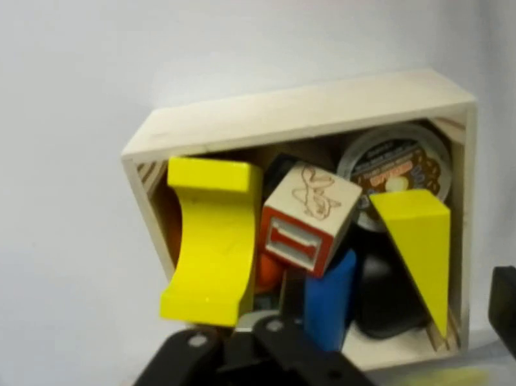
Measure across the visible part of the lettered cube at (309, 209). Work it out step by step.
Real size ≈ 4.0 cm
Edge pixels: (283, 261), (329, 172)
Size in pixels = √((329 − 283)² + (261 − 172)²) = 100 px
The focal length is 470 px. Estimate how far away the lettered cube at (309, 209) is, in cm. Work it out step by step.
Depth = focal length × real size ÷ size in pixels = 470 × 4.0 ÷ 100 = 18.8 cm
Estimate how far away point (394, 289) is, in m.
0.227
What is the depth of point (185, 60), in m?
0.213
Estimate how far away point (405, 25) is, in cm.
21.3
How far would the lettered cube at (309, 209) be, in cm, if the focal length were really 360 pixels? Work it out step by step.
Depth = focal length × real size ÷ size in pixels = 360 × 4.0 ÷ 100 = 14.4 cm
